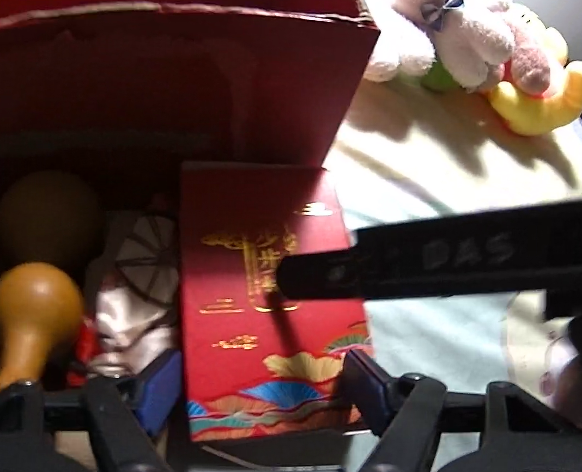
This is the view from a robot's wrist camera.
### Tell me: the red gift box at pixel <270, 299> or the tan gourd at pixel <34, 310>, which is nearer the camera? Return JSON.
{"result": "tan gourd"}

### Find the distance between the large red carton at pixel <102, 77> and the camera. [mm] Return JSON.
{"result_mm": 150}

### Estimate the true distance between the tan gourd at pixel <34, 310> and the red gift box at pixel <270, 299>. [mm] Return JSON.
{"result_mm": 91}

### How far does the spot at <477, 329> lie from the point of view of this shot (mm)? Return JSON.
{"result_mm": 244}

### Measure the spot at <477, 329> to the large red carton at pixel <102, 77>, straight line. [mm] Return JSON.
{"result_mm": 259}

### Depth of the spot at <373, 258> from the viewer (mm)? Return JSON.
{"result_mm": 115}

